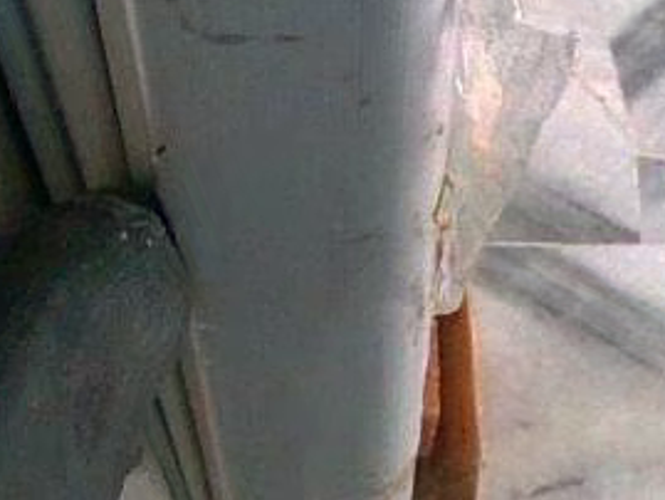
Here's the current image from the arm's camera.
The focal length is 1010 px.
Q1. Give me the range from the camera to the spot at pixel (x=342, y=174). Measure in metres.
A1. Approximately 0.097m.

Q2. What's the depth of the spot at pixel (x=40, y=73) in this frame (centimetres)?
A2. I'd estimate 9.5cm.

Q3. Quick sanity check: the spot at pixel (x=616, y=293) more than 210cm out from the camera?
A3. No.

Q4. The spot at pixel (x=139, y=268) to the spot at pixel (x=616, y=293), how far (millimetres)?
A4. I get 935mm.

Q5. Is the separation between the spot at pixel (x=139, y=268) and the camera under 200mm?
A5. Yes.

